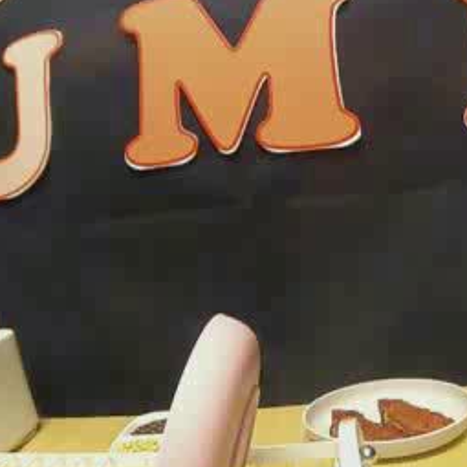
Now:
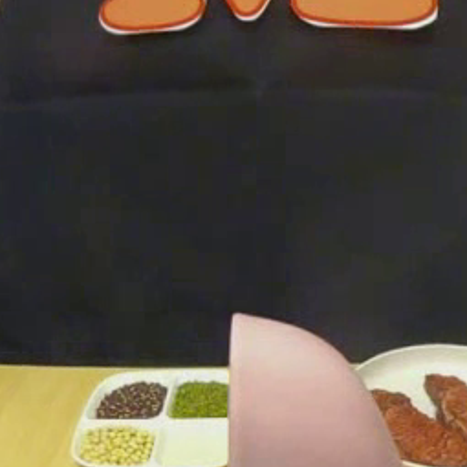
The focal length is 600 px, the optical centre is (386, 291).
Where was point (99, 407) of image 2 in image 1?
[132, 432]
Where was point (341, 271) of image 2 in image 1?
[319, 336]
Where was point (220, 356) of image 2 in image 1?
hidden
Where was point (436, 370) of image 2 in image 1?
[386, 396]
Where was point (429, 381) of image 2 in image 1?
[379, 403]
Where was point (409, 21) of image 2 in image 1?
[341, 140]
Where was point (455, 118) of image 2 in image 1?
[387, 208]
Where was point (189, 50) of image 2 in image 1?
[190, 177]
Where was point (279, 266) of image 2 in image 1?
[271, 335]
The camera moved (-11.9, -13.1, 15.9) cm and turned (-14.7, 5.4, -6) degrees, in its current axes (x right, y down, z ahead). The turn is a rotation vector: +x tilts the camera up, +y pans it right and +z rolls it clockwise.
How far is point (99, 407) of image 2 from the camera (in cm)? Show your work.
Match in image 1: (132, 432)
Lens distortion: too large to triangulate
Depth ≈ 48.2 cm
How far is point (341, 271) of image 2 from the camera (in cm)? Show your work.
Match in image 1: (319, 336)
Lens distortion: too large to triangulate
Depth ≈ 66.1 cm
